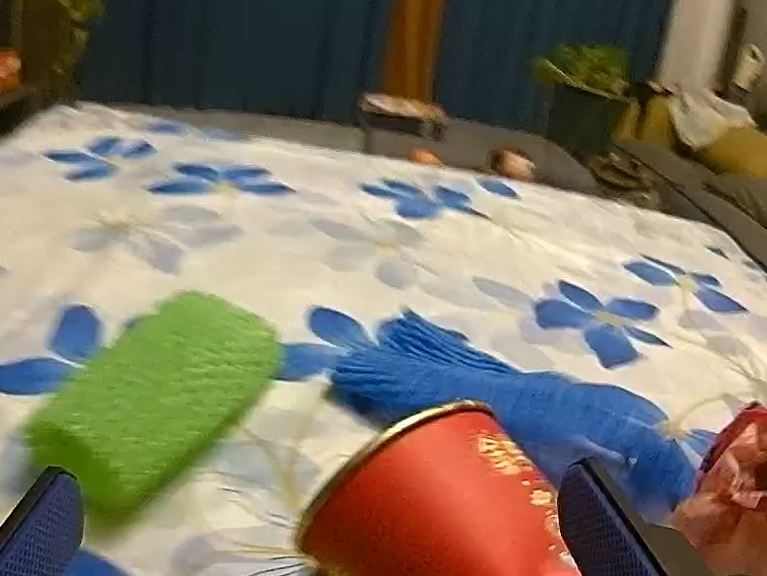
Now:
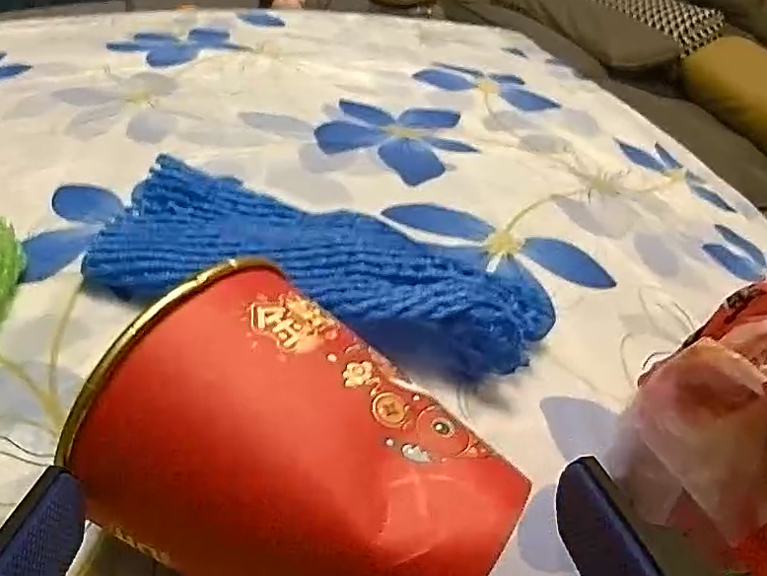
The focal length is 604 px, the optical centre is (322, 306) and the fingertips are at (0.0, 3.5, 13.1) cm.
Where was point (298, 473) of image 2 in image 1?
[483, 558]
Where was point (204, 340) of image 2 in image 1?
[435, 453]
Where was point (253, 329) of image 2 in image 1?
[474, 452]
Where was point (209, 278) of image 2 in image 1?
[445, 411]
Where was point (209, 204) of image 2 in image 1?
[441, 353]
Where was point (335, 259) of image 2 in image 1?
[536, 413]
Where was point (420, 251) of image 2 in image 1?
[603, 421]
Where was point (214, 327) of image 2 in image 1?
[444, 445]
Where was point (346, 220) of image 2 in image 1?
[550, 384]
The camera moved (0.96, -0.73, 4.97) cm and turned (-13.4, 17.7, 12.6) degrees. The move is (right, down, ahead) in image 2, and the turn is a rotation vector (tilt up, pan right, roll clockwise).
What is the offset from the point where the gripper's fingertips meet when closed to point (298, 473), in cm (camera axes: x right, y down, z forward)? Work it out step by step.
Match in image 1: (483, 558)
Lens distortion: too large to triangulate
Depth ≈ 10.5 cm
Right of the camera = (x - centre x) * depth / focal length = (298 - 322) * 10.5 / 604 = -0.4 cm
Down from the camera = (y - centre y) * depth / focal length = (473 - 306) * 10.5 / 604 = 2.9 cm
From the fingertips = (right, down, depth) - fingertips = (-0.4, 2.9, 10.5) - (0.0, 3.5, 13.1) = (-0.4, -0.6, -2.6) cm
Between the fingers? maybe
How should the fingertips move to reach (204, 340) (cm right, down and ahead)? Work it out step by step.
Match in image 1: (435, 453)
Lens distortion: too large to triangulate
Depth ≈ 11.7 cm
Right of the camera = (x - centre x) * depth / focal length = (204 - 322) * 11.7 / 604 = -2.3 cm
Down from the camera = (y - centre y) * depth / focal length = (340 - 306) * 11.7 / 604 = 0.7 cm
From the fingertips = (right, down, depth) - fingertips = (-2.3, 0.7, 11.7) - (0.0, 3.5, 13.1) = (-2.3, -2.8, -1.4) cm
Between the fingers? no
